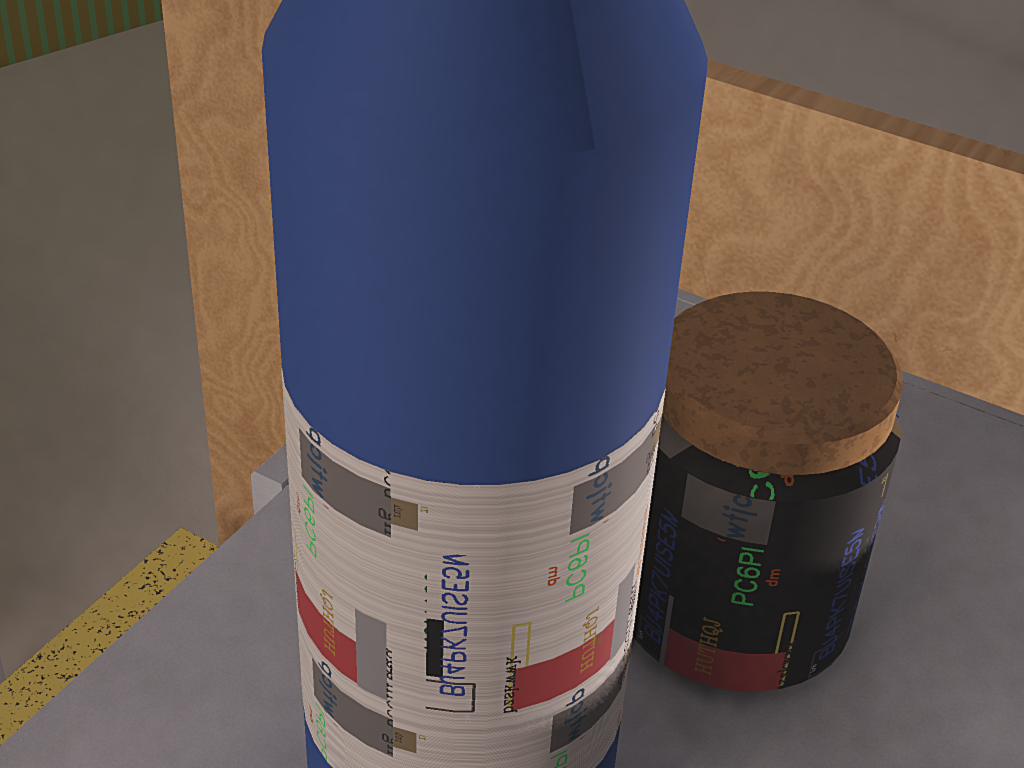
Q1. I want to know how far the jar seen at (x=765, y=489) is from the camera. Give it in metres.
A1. Close to 0.426m.

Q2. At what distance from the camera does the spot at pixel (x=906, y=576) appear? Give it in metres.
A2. Its depth is about 0.525m.

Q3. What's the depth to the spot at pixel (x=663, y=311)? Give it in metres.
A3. Around 0.323m.

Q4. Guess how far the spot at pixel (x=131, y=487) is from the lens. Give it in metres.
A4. 2.663m, roughly.

